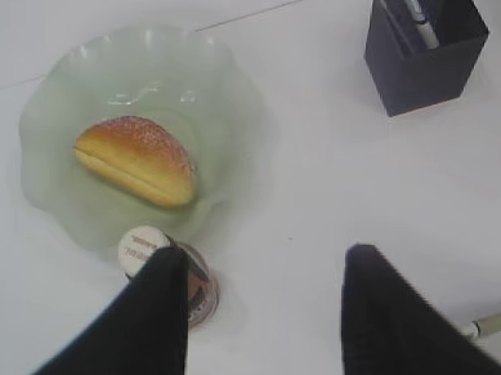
If the bread at (126, 148) slid a bit rightward in the camera's view, would the room between it and the gripper become larger or smaller? Smaller.
Would the pen holder at (412, 75) be in the half of this photo touching the neighbouring image if the neighbour went on the left? No.
